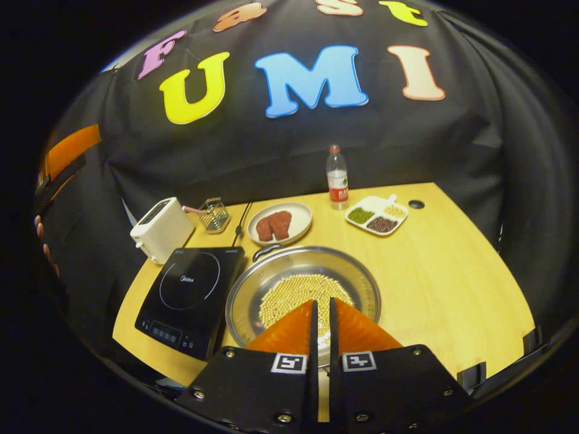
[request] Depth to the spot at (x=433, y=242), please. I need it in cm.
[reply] Roughly 38.0 centimeters.
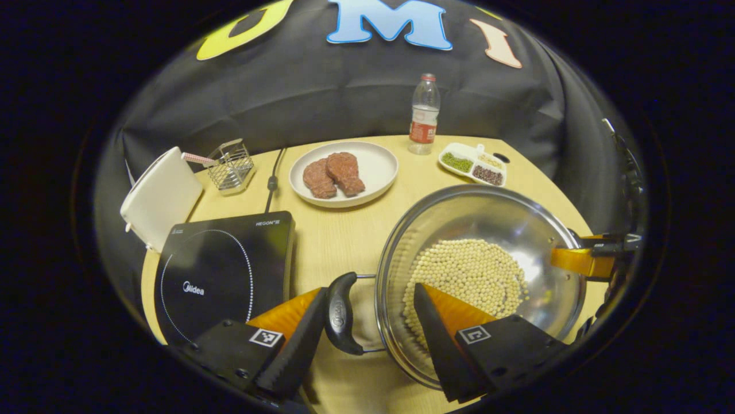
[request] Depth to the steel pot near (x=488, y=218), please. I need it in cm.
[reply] Roughly 20.3 centimeters.
